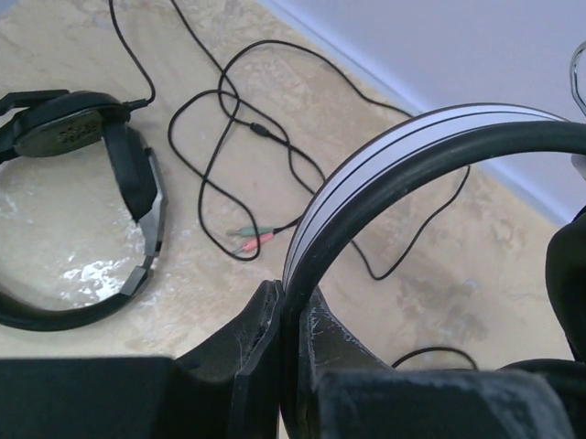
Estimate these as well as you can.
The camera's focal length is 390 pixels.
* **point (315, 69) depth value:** 456 mm
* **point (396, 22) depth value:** 411 mm
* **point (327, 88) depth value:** 456 mm
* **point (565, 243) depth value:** 144 mm
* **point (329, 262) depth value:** 103 mm
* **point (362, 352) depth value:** 80 mm
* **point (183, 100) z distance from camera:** 408 mm
